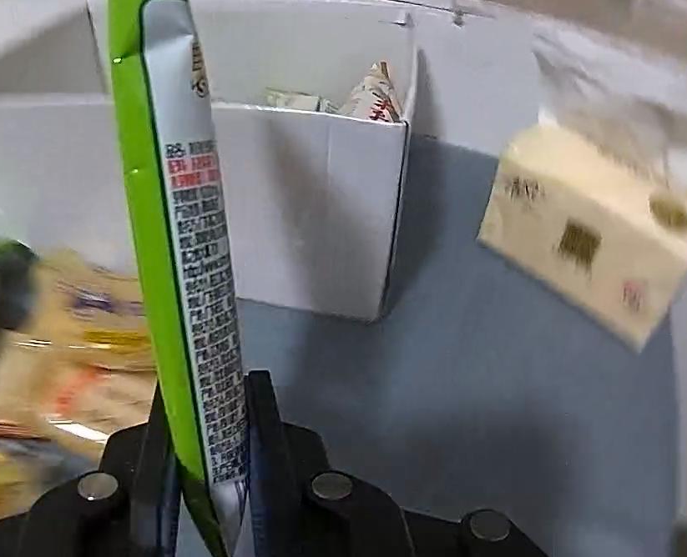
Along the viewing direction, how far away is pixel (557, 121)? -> 29.6 centimeters
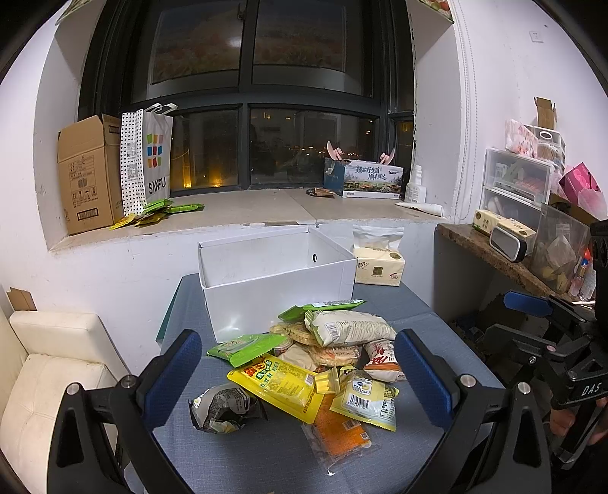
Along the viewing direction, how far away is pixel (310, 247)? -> 61.2 centimeters
